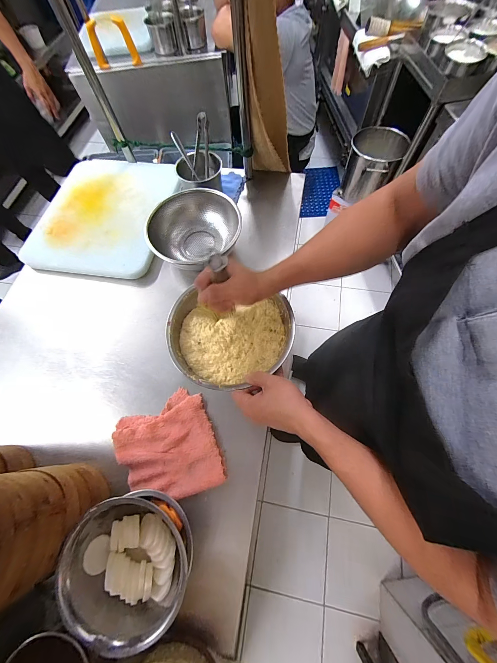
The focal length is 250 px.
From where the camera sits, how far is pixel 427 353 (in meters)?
0.223

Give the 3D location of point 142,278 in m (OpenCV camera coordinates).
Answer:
(-0.268, -0.134, 0.632)

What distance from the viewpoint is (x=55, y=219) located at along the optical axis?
674 millimetres

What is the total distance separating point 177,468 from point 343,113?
1.834 meters

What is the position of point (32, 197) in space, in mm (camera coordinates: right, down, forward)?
(-1368, -847, 1580)

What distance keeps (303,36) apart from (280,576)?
228.7 cm

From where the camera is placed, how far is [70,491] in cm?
36.1

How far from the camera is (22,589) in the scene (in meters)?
0.288

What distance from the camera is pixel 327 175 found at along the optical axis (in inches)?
75.59

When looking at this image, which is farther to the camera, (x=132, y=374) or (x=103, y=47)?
(x=103, y=47)

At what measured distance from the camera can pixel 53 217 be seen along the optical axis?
0.677 meters

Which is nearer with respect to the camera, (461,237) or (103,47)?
(461,237)

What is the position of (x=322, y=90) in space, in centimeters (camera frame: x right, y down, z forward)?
(55.1, -180.9, 186.8)

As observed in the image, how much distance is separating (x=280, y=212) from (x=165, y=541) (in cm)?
77.9

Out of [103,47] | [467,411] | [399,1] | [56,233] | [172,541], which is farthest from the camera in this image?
[399,1]

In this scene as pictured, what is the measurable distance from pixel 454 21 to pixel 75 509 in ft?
5.572

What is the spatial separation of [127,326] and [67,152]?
5.230 feet

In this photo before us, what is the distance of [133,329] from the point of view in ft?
1.882

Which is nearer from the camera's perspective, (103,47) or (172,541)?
(172,541)

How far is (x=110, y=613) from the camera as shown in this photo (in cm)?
33.3

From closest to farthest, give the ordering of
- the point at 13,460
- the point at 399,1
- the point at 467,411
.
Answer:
the point at 467,411
the point at 13,460
the point at 399,1

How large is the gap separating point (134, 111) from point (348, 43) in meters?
1.018

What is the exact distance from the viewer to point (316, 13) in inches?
62.60
